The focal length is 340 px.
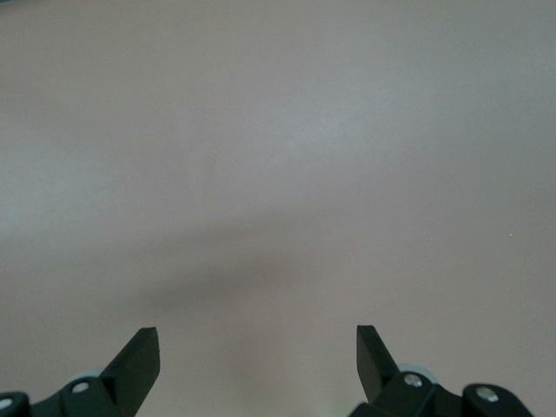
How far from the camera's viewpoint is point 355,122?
0.595m

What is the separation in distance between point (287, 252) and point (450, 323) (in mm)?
345

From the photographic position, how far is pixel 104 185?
61.9 cm

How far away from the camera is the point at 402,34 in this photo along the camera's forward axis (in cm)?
57.3

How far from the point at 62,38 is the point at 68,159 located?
0.210 metres

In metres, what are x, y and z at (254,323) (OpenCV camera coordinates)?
(-0.051, 0.221, 0.653)

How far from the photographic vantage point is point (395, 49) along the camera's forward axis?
57.7 cm

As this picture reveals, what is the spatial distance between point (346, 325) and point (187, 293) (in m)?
0.313

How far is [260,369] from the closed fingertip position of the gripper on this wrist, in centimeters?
56.7

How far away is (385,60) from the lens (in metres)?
0.580

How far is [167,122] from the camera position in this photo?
1.973 feet

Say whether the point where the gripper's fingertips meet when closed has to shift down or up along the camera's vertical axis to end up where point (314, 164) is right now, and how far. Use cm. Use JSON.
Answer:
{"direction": "up", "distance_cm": 14.1}

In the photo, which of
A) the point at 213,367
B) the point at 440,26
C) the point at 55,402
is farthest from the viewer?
the point at 213,367

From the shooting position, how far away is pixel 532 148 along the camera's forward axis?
596mm

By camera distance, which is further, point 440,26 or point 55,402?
point 440,26

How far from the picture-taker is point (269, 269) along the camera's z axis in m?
0.637

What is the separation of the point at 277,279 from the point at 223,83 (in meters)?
0.370

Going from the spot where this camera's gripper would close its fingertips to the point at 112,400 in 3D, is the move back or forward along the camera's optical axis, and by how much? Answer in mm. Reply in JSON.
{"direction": "back", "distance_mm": 73}

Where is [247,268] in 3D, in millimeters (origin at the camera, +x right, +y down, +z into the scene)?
(-63, 112, 638)

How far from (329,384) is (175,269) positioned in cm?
38.2

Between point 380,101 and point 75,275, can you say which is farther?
point 75,275

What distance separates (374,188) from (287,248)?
0.643 feet

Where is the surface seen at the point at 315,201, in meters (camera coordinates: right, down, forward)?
(0.065, -0.014, 0.618)

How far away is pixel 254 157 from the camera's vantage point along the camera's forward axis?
1.996ft

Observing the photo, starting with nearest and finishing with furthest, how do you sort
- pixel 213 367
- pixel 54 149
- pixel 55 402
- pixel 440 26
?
1. pixel 55 402
2. pixel 440 26
3. pixel 54 149
4. pixel 213 367

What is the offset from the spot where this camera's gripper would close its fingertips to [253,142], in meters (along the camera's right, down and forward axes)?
(-0.038, -0.182, 0.440)
